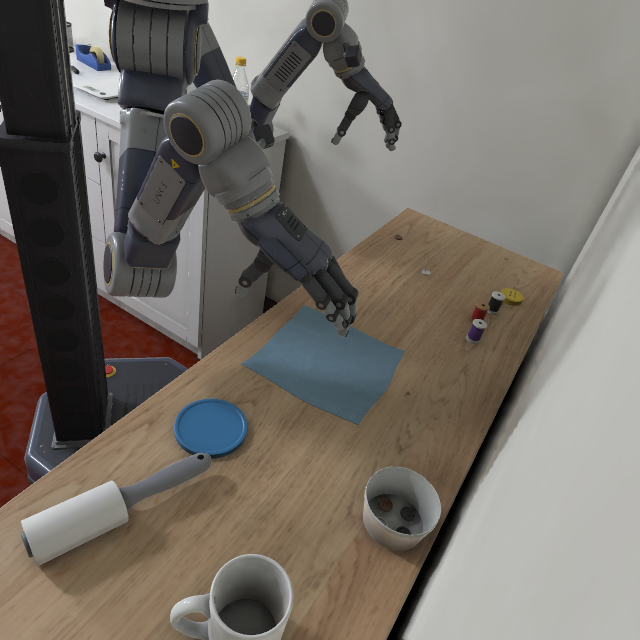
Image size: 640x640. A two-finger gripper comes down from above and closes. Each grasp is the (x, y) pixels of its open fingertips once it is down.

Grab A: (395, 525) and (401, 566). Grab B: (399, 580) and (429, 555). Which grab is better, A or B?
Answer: A

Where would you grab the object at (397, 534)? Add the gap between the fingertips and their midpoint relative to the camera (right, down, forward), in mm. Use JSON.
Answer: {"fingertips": [[357, 511], [418, 556]], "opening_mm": 90, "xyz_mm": [84, 268, 664]}

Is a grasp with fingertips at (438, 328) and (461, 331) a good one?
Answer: No

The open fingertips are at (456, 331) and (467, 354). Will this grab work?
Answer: No

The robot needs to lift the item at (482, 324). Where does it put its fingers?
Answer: [[463, 333], [486, 336]]

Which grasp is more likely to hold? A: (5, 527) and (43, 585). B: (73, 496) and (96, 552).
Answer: B

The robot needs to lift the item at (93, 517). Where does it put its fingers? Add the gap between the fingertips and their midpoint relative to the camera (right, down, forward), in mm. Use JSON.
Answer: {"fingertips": [[62, 499], [87, 558]], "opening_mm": 84, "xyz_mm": [-279, 236, 601]}

